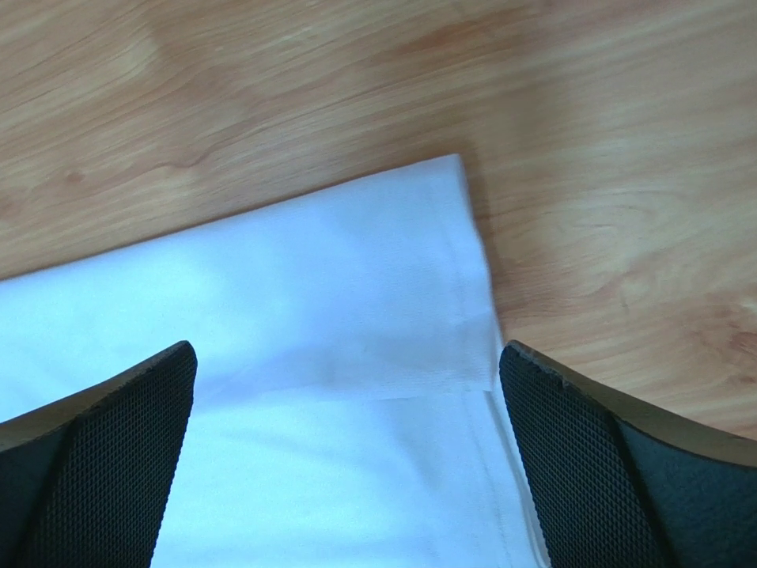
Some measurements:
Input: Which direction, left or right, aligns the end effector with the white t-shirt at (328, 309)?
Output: Left.
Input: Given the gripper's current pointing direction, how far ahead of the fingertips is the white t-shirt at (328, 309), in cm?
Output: ~5.6 cm.
